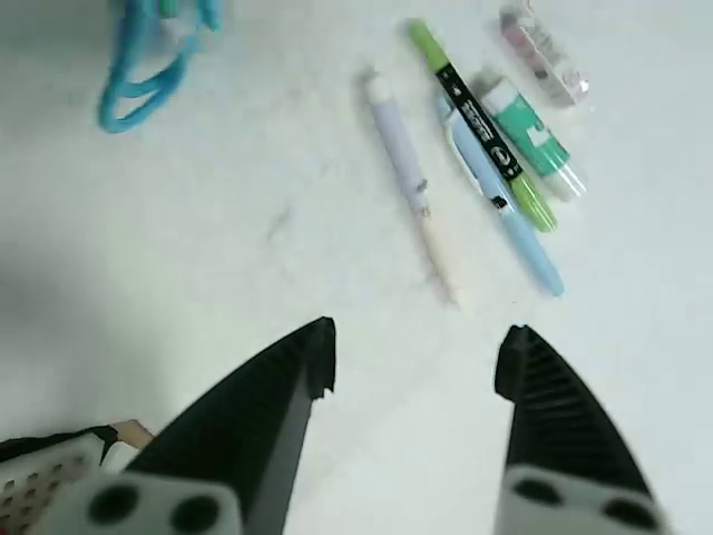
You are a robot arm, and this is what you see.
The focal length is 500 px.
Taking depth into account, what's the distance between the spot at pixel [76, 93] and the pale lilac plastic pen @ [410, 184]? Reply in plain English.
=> Looks like 6.7 inches.
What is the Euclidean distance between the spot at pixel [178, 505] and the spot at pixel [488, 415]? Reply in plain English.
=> About 10.5 inches apart.
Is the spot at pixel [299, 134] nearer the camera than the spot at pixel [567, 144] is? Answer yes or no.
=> Yes
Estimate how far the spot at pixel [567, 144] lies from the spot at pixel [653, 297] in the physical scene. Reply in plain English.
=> Looks like 4.7 inches.
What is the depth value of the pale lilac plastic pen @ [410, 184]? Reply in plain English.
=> Its depth is about 11.1 inches.
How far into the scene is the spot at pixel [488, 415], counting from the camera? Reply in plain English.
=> Close to 12.3 inches.
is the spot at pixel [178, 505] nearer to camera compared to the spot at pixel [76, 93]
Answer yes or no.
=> Yes
